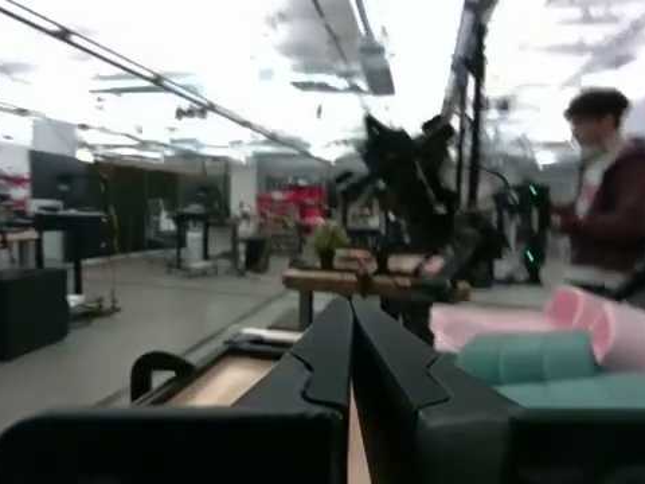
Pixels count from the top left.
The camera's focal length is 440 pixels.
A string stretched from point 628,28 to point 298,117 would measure 11 ft.
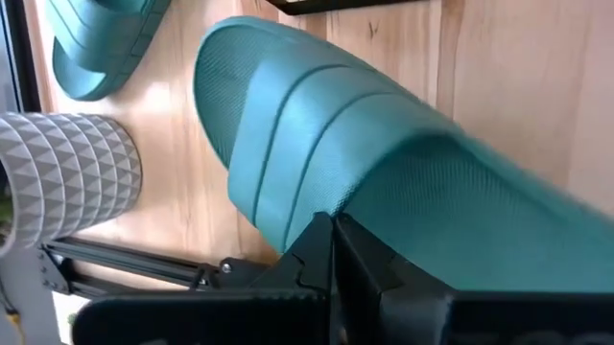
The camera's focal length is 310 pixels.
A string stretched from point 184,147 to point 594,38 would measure 1 ft.
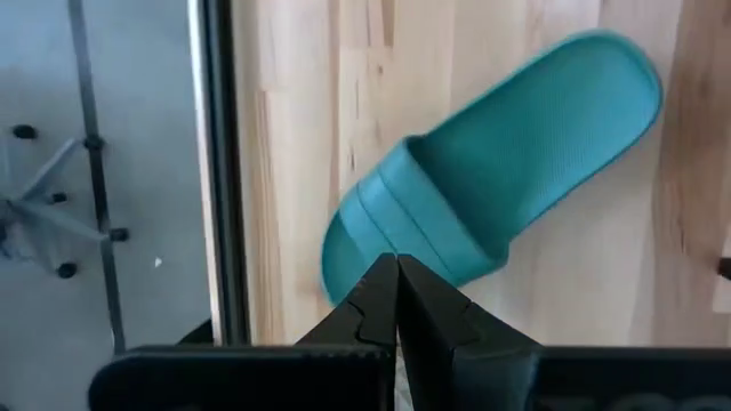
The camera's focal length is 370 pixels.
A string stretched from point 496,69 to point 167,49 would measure 5 ft.
